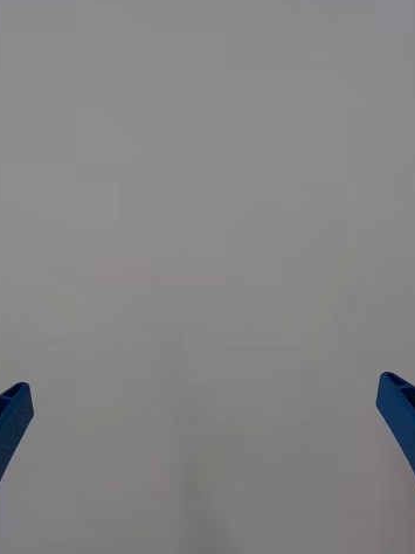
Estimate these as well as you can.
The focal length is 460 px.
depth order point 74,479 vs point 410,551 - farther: point 74,479
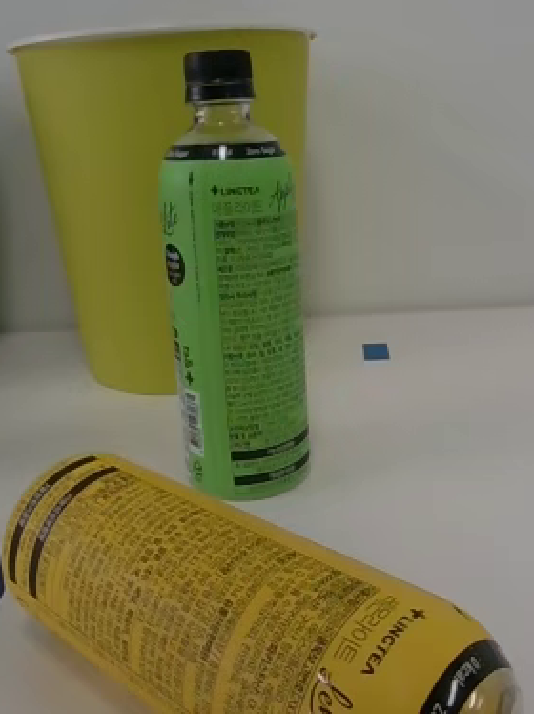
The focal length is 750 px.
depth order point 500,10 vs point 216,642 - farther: point 500,10
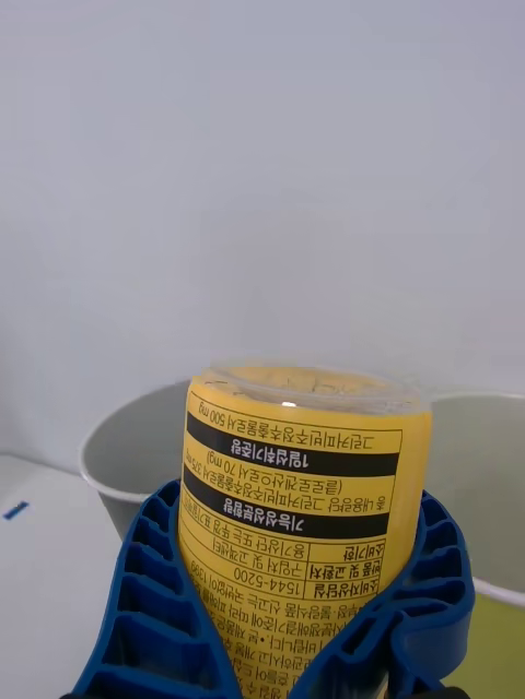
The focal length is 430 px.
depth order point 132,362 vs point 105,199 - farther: point 132,362
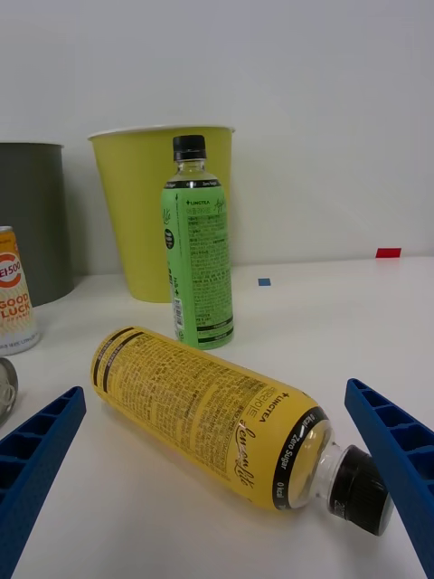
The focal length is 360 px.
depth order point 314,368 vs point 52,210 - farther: point 52,210
